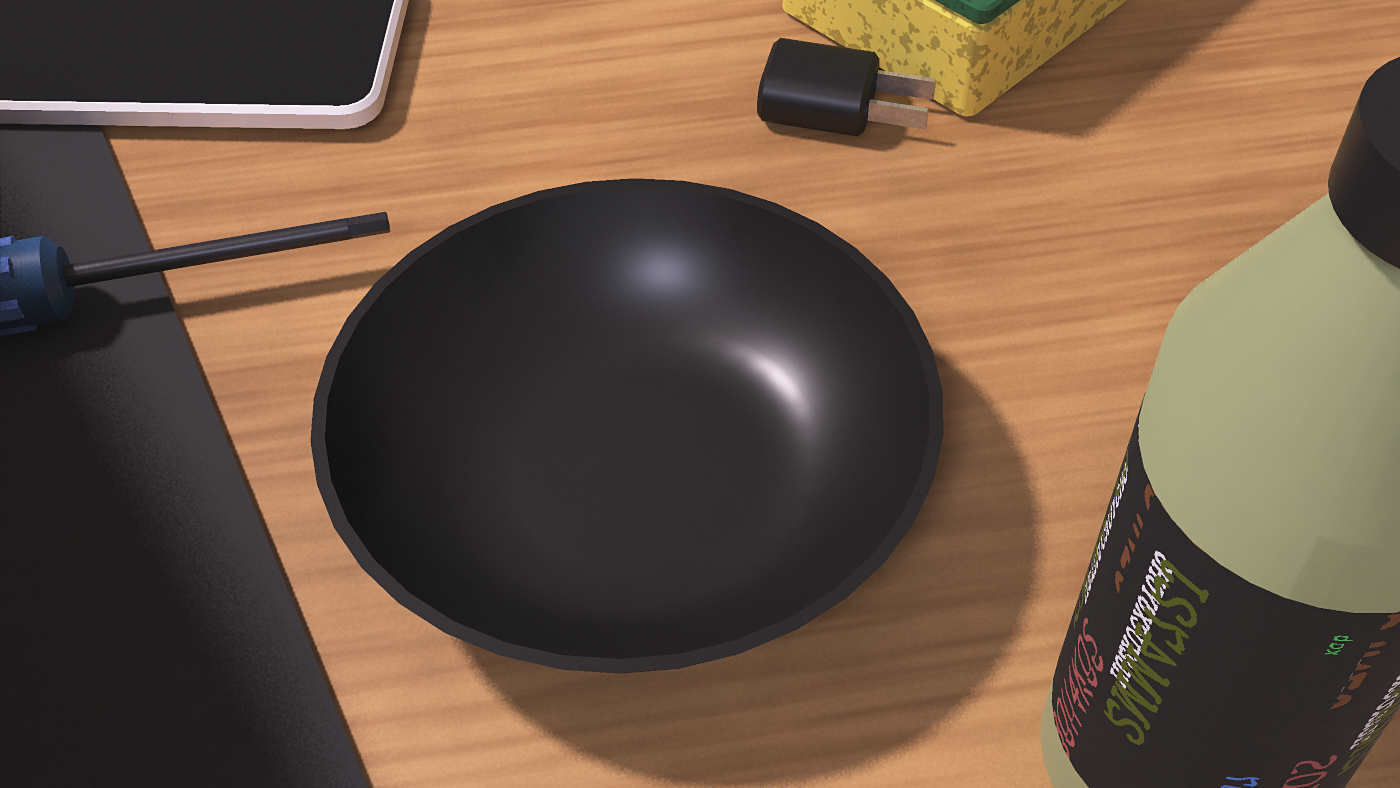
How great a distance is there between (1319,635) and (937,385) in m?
0.123

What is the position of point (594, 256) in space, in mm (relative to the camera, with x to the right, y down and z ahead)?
(-26, -34, 389)

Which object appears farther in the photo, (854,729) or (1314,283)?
(854,729)

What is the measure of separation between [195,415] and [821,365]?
0.487ft

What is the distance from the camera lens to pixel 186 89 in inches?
17.33

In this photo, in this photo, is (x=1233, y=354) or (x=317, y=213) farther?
(x=317, y=213)

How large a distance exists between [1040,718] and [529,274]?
0.517 feet

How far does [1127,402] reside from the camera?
0.381m

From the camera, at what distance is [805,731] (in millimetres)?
327

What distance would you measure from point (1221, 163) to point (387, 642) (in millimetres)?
255

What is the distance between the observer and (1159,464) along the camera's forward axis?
23.9 centimetres

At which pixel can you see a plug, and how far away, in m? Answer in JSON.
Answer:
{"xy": [835, 89], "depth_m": 0.431}

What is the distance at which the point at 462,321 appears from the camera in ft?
1.240

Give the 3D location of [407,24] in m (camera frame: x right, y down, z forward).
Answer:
(-0.087, -0.110, 0.474)

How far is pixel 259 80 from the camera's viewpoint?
0.442 m

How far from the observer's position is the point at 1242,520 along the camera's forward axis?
0.225 m

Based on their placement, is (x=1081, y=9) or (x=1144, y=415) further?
(x=1081, y=9)

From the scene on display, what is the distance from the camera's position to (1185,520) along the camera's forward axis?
237mm
